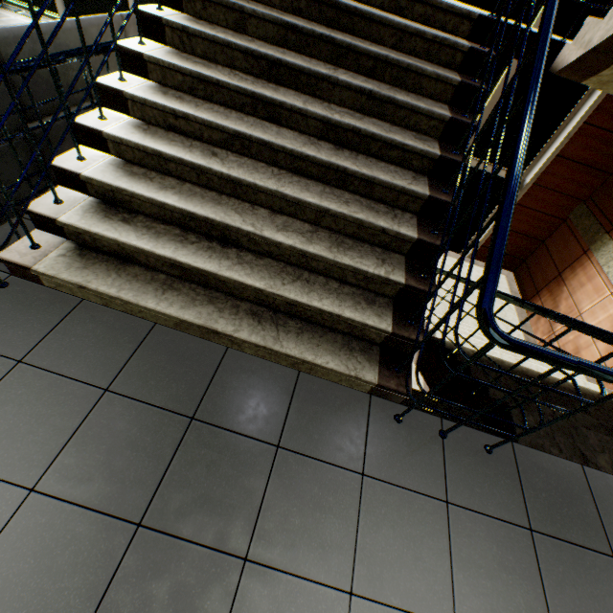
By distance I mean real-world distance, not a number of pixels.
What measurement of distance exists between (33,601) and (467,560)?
191 centimetres

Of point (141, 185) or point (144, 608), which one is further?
point (141, 185)

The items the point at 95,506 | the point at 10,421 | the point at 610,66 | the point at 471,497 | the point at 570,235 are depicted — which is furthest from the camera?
the point at 570,235

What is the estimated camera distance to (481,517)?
1.71m

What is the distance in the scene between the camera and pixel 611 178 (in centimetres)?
501

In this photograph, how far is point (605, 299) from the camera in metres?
4.43

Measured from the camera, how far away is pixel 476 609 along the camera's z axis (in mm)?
1448

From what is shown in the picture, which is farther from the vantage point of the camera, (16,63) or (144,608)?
(16,63)

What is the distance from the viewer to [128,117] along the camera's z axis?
2268mm

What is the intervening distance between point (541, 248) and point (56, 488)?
7709mm

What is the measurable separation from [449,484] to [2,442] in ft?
7.65

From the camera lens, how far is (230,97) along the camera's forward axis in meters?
2.29

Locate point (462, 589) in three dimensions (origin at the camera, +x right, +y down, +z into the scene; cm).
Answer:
(75, 137, 148)

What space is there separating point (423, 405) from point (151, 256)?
1911 mm

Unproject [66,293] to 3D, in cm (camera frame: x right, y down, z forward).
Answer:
(-158, -9, 202)

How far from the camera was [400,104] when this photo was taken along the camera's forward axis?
2.29 m

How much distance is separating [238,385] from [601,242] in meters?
5.97

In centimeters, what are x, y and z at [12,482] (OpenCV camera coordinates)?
(-131, 79, 137)

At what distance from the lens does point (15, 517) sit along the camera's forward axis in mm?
1299

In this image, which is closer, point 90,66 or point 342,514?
point 342,514

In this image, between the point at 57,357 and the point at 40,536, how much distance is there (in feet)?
2.87

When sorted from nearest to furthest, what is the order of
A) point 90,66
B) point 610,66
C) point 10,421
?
point 10,421 → point 90,66 → point 610,66

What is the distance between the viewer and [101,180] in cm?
201
